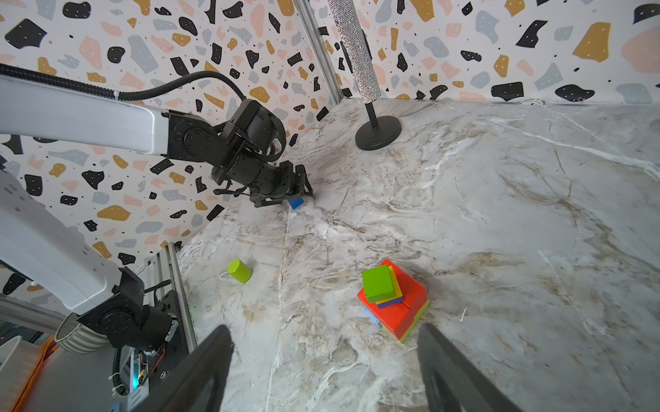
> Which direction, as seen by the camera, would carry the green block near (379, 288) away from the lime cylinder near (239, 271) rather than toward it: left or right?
Right.
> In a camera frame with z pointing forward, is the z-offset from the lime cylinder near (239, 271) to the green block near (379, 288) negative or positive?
Negative.
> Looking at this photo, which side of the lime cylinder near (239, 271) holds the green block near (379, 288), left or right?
Right.
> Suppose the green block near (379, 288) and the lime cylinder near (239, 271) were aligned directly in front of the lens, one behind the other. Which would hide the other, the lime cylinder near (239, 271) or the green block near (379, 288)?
The green block.
